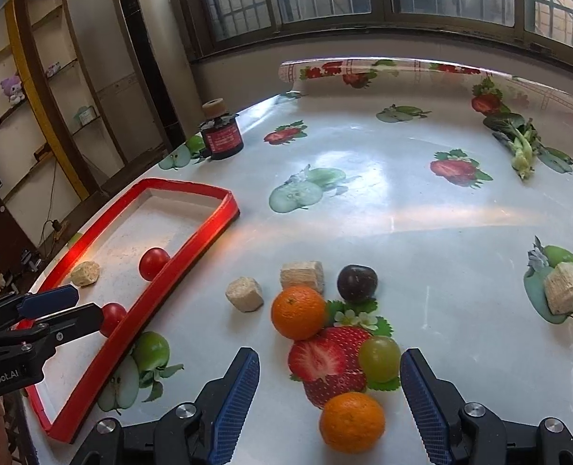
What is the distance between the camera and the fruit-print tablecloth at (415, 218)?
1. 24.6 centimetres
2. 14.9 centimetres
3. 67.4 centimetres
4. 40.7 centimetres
1
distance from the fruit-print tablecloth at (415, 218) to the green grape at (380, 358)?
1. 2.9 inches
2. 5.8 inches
2
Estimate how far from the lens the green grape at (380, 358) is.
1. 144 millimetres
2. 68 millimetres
1
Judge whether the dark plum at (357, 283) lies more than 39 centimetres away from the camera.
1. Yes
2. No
2
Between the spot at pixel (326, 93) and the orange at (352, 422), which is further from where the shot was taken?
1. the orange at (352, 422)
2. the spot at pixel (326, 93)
2
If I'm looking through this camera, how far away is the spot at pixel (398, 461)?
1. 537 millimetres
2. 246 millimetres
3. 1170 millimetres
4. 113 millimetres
4
